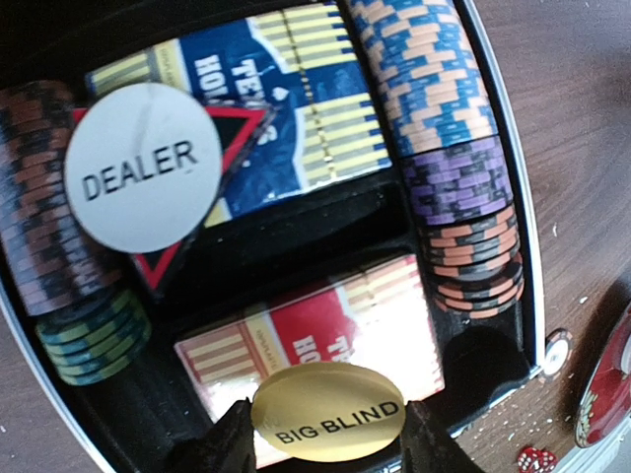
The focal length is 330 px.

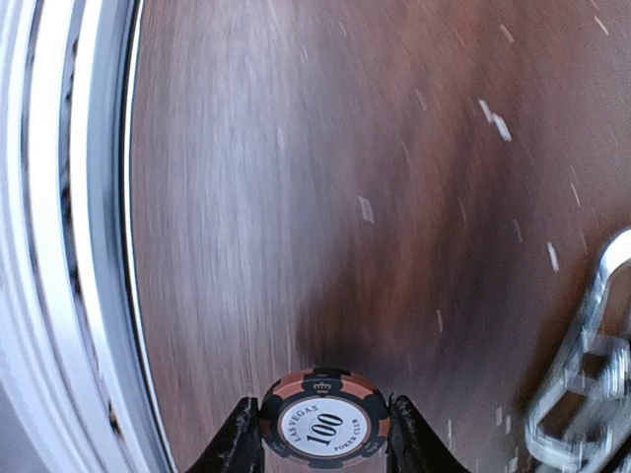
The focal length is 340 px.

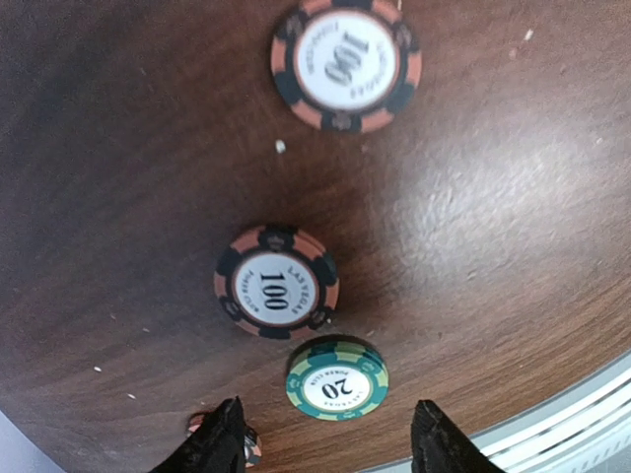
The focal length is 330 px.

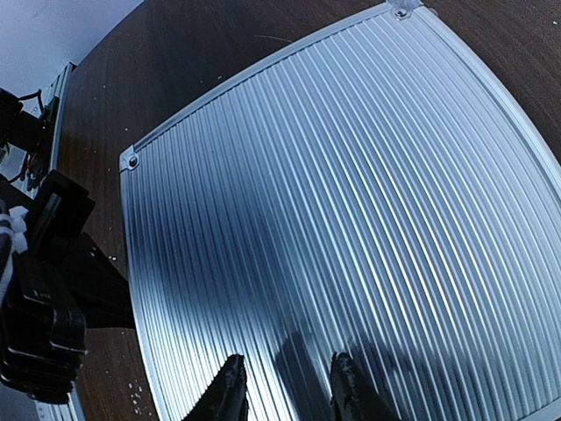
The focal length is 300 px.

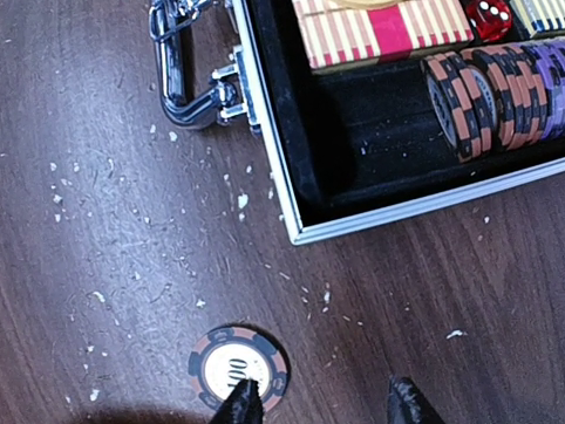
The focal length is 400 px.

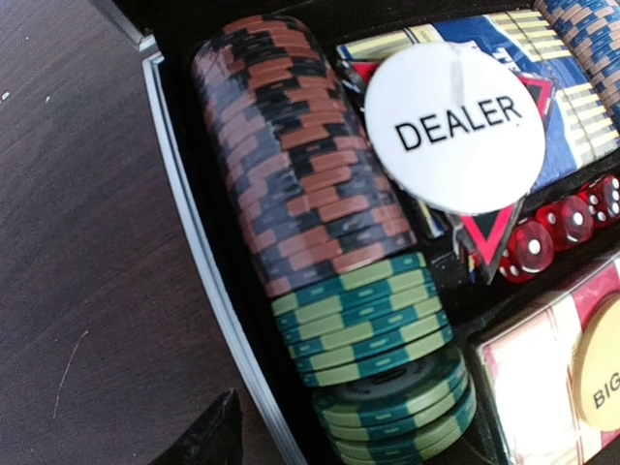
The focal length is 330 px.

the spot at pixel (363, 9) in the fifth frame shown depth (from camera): 13.1 centimeters
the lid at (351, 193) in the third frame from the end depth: 10.7 centimeters
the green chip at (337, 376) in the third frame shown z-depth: 11.8 centimeters
